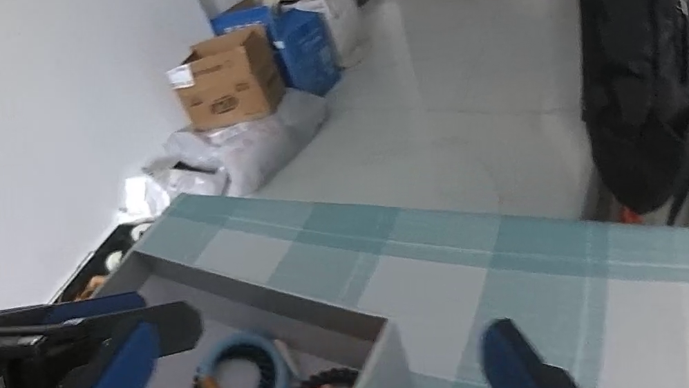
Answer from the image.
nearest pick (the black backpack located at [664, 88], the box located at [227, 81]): black backpack
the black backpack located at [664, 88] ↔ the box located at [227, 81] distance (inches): 40.7
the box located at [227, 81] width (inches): 11.5
